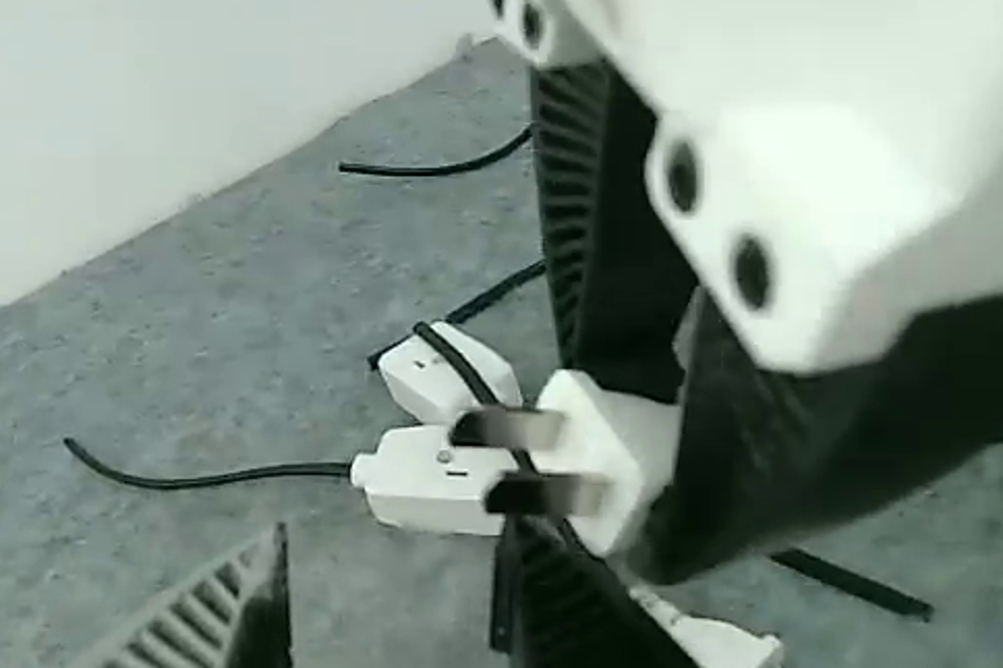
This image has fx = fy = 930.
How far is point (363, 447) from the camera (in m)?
0.328
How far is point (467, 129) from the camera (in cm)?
48.7
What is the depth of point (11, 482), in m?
0.359
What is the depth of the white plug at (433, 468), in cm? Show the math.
True size ≈ 3.3 cm
Endpoints: (423, 530), (440, 426)
Size in the image = √((440 - 423)² + (530 - 426)²) = 105 px
Distance = focal length × true size / size in the image = 930 × 3.3 / 105 = 29.2 cm
